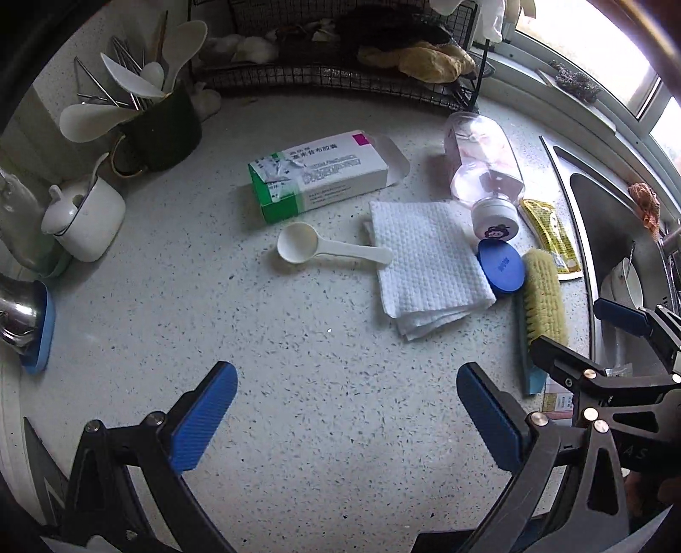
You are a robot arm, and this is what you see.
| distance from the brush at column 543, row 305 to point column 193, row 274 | 27.2 centimeters. |
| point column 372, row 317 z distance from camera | 17.5 centimeters. |
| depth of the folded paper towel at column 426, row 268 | 18.0 centimeters. |
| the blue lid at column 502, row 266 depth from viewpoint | 16.9 centimeters. |
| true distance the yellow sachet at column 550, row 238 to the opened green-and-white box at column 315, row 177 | 23.3 centimeters. |
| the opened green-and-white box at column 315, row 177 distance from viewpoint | 18.8 centimeters. |
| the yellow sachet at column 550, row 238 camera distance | 19.9 centimeters. |
